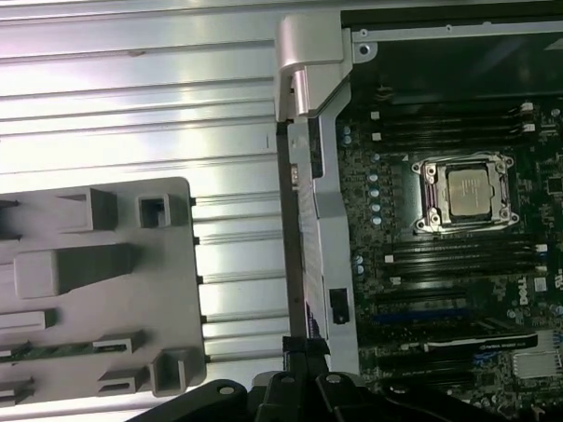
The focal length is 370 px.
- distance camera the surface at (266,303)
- 37.0 centimetres.
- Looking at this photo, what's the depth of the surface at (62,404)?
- 36.2 centimetres.
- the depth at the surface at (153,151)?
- 37.5 centimetres.
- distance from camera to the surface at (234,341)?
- 36.8 centimetres.
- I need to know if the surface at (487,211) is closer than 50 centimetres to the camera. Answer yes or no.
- Yes.
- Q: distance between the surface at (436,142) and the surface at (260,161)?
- 17.5 centimetres.
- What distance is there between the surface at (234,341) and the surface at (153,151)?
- 20.9 centimetres.
